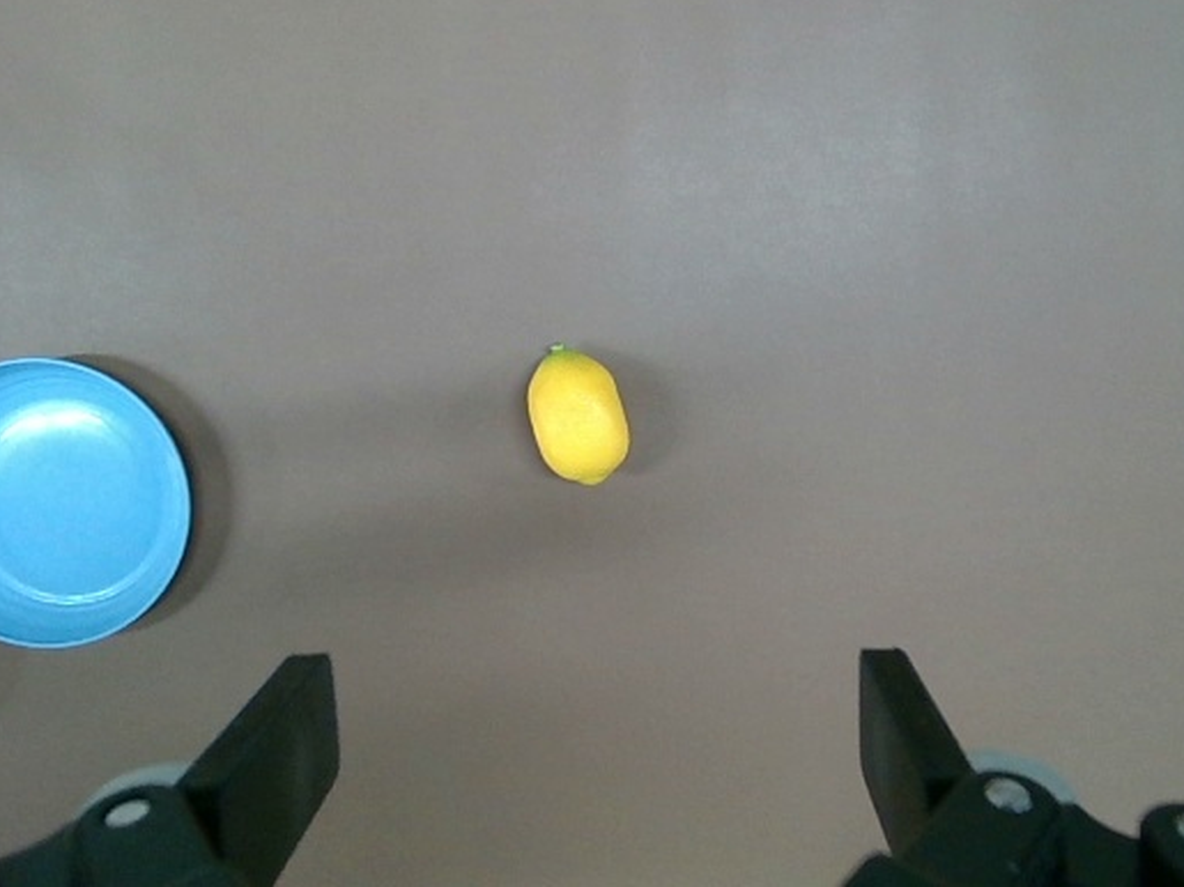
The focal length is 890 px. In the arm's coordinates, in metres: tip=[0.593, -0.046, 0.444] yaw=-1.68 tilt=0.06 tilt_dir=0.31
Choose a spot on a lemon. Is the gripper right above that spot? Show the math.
Lemon: at (578, 419)
Where the gripper would land: (653, 386)
Offset right in the image ≈ -0.046 m
Offset up in the image ≈ -0.014 m
Image right, in the arm's axes = (cos(yaw), sin(yaw)) = (cos(-1.68), sin(-1.68)) = (-0.109, -0.994)
Image up, in the arm's axes = (-sin(yaw), cos(yaw)) = (0.994, -0.109)
Move = offset right × image right + offset up × image up = -0.046 × (-0.109, -0.994) + (-0.014) × (0.994, -0.109) = (-0.009, 0.047) m
Target = tip + move = (0.593, -0.046) + (-0.009, 0.047) = (0.584, 0.001) m
Length of the move = √((-0.009)² + 0.047²) = 0.048 m
Lined up (within 0.02 m)? 0.048 ≥ 0.02, so no
